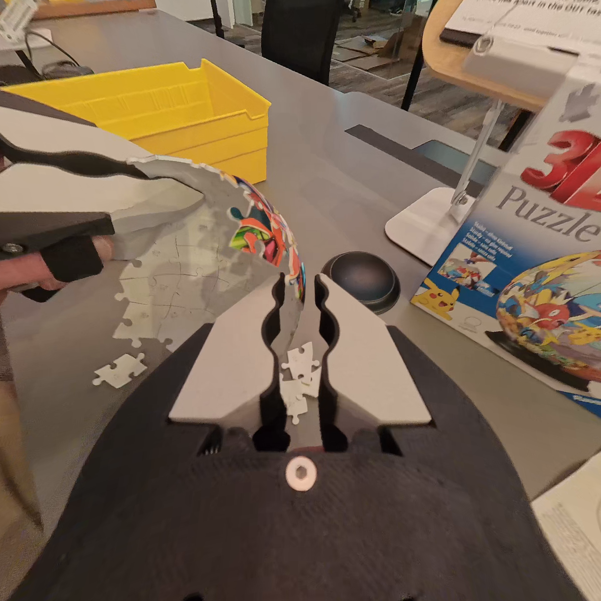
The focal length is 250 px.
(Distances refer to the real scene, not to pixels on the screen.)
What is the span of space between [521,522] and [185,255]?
201 millimetres

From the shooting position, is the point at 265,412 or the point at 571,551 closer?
the point at 265,412

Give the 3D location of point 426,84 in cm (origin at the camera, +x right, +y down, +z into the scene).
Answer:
(132.8, -227.3, 265.1)

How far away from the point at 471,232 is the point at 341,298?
145 mm

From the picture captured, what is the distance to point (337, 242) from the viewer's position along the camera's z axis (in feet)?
1.071

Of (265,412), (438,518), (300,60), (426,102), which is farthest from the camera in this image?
(426,102)

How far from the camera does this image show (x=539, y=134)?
134 mm

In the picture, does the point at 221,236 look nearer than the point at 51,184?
No

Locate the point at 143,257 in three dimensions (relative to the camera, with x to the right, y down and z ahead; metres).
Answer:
(-0.111, -0.031, 0.178)

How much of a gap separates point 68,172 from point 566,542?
0.370m

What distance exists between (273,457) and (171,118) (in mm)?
551

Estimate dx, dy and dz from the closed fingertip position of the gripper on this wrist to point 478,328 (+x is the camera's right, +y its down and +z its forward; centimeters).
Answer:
(16.8, 4.2, 8.6)

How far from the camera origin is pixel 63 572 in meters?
0.040

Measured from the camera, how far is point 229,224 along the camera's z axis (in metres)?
0.158

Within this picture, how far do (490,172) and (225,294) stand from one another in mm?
499

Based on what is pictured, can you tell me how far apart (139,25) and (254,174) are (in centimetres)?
118.7

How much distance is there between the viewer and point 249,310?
0.332 feet

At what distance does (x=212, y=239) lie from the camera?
175mm

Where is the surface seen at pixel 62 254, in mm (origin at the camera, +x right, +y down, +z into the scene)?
(-119, -23, 126)

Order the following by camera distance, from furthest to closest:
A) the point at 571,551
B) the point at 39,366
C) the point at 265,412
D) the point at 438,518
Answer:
the point at 39,366, the point at 571,551, the point at 265,412, the point at 438,518

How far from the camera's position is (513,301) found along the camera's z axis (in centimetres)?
20.0

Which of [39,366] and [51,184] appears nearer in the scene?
[51,184]

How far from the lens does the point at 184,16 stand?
3628 millimetres

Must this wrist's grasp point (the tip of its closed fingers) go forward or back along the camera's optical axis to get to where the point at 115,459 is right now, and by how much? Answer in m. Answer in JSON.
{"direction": "back", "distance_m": 0.098}

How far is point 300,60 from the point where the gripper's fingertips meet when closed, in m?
1.207

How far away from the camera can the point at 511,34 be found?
0.200 meters

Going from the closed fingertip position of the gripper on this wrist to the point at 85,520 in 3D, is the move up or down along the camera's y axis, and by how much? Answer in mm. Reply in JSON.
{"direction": "down", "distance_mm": 55}
